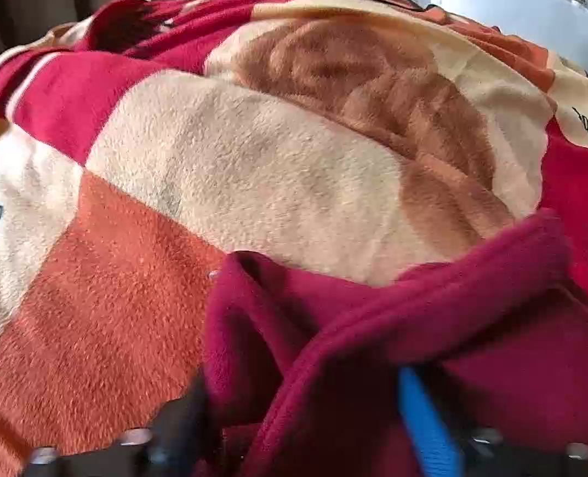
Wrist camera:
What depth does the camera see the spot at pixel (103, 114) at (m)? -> 0.146 meters
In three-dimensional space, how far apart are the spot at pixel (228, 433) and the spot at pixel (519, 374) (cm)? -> 9.6 centimeters
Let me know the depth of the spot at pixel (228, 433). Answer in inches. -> 3.3 inches
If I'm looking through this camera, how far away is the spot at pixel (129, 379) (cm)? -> 11.9 centimeters
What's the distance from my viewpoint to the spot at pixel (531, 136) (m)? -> 0.210 meters
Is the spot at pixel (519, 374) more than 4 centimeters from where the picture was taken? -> yes
